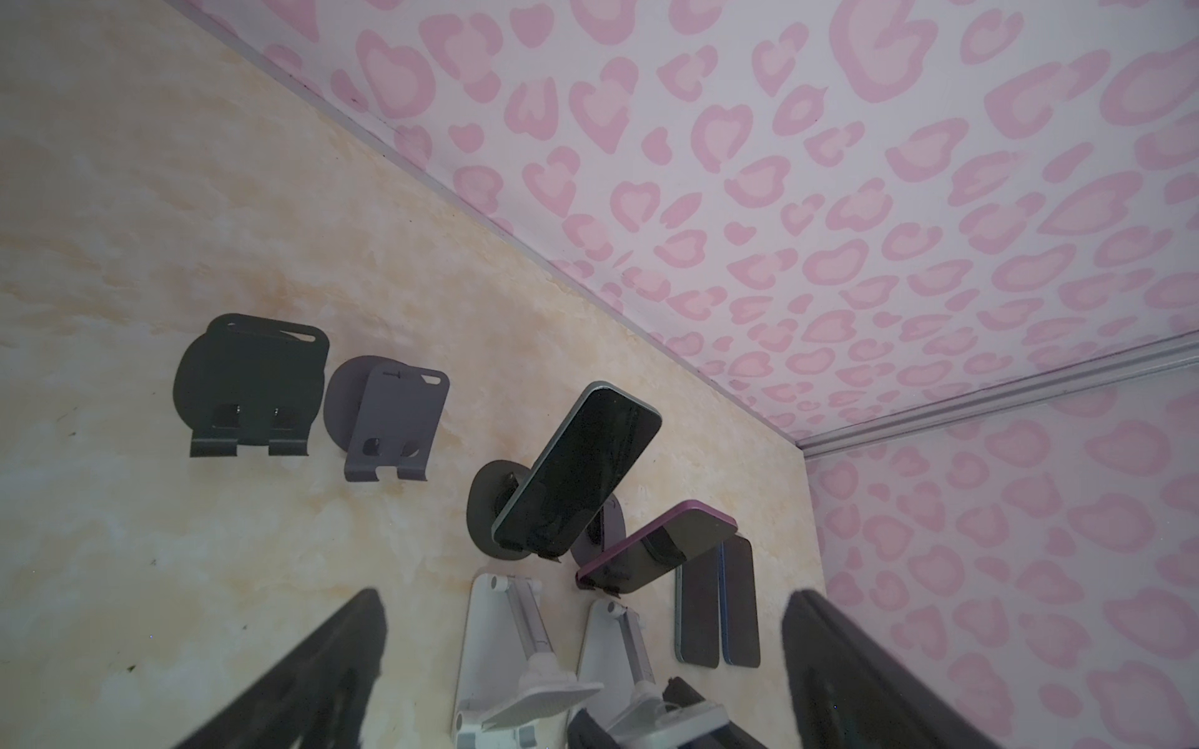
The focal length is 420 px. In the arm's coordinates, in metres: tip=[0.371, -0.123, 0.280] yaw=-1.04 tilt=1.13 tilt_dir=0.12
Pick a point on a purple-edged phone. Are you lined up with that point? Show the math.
Purple-edged phone: pixel (689, 528)
Spot straight below the gripper: (309, 625)
Offset right in the image ≈ 0.240 m
Offset up in the image ≈ 0.065 m
Image right, in the arm's axes = (cos(yaw), sin(yaw)) = (cos(-1.04), sin(-1.04)) = (0.506, -0.862)
Image up, in the arm's axes = (-sin(yaw), cos(yaw)) = (0.862, 0.506)
Move = offset right · image right + offset up · image up = 0.240 · (0.506, -0.862) + 0.065 · (0.862, 0.506) = (0.177, -0.174) m
New position = tip + move = (0.371, -0.123) + (0.177, -0.174) = (0.548, -0.297) m
Length of the move = √(0.177² + (-0.174)²) = 0.248 m
Lined up (within 0.02 m)? 0.248 ≥ 0.02, so no
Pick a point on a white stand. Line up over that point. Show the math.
White stand: pixel (501, 610)
Spot straight below the gripper: (309, 625)
Offset right in the image ≈ 0.140 m
Offset up in the image ≈ 0.011 m
Image right, in the arm's axes = (cos(yaw), sin(yaw)) = (cos(-1.04), sin(-1.04)) = (0.506, -0.862)
Image up, in the arm's axes = (-sin(yaw), cos(yaw)) = (0.862, 0.506)
Move = offset right · image right + offset up · image up = 0.140 · (0.506, -0.862) + 0.011 · (0.862, 0.506) = (0.080, -0.115) m
New position = tip + move = (0.371, -0.123) + (0.080, -0.115) = (0.451, -0.238) m
Length of the move = √(0.080² + (-0.115)²) = 0.140 m
Lined up already (within 0.02 m)? 0.140 ≥ 0.02, so no
